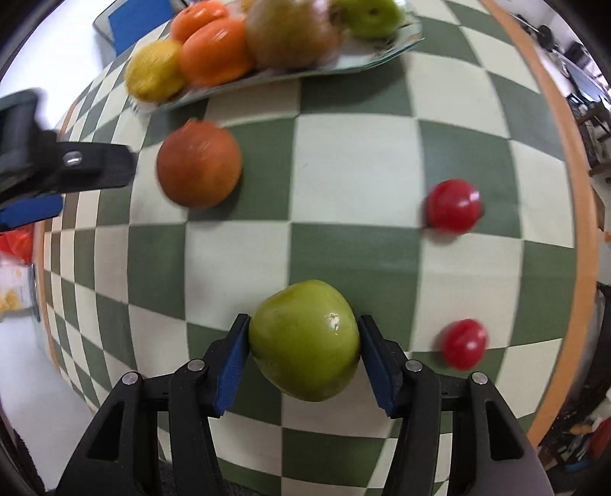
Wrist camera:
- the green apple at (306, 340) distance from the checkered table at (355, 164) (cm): 9.7
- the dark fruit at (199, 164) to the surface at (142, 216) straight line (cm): 9.6
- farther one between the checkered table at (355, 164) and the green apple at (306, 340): checkered table
